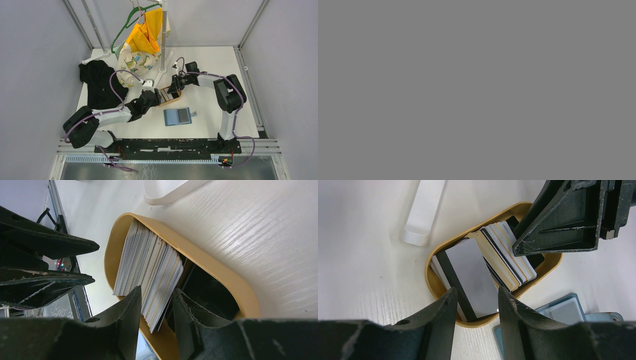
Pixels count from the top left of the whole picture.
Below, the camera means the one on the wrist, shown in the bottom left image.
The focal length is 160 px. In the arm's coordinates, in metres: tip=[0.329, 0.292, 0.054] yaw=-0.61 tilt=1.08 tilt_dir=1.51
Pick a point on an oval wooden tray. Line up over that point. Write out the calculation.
Oval wooden tray: at (210, 264)
Going straight down, the gripper lands at: (165, 287)
Error right in the picture ≈ 0.043 m
Error up in the picture ≈ 0.022 m
Picture right, in the arm's axes = (cos(yaw), sin(yaw)) = (cos(-0.61), sin(-0.61)) = (0.820, -0.573)
Picture up, in the arm's axes = (-sin(yaw), cos(yaw)) = (0.573, 0.820)
Move = error right × picture right + error up × picture up = 0.043 × (0.820, -0.573) + 0.022 × (0.573, 0.820) = (0.048, -0.007) m
Target = tip + move = (0.329, 0.292) + (0.048, -0.007) = (0.377, 0.285) m
Distance to move = √(0.048² + (-0.007)²) = 0.049 m
Lined up to begin with (within 0.02 m)? 0.049 ≥ 0.02, so no
